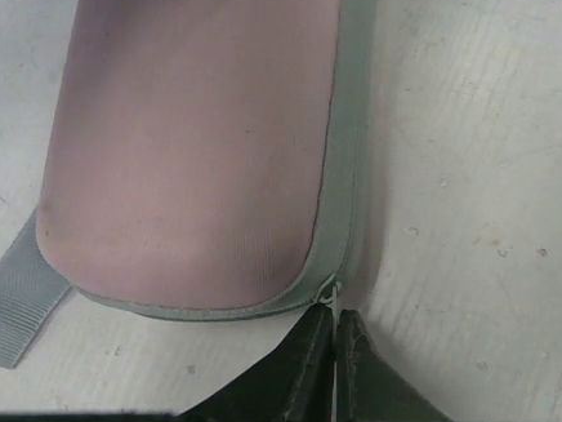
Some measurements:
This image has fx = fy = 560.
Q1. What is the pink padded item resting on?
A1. The pink padded item is resting on a pale, scuffed surface.

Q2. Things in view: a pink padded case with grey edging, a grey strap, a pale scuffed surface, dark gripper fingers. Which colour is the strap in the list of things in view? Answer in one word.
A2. Grey

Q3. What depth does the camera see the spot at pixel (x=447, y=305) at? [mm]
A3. About 152 millimeters from the camera.

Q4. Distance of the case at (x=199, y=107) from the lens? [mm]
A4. Estimated at 133 millimeters.

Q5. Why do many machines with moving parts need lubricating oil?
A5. Oil reduces friction between moving parts, so they wear less and stay cooler.

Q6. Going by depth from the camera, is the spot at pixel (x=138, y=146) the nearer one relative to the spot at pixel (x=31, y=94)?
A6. yes

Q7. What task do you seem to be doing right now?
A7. I seem to be gripping or pulling a small cord-like loop at the edge of a padded case, perhaps to open or close it.

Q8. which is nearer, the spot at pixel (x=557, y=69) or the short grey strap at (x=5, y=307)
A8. That's the spot at pixel (x=557, y=69).

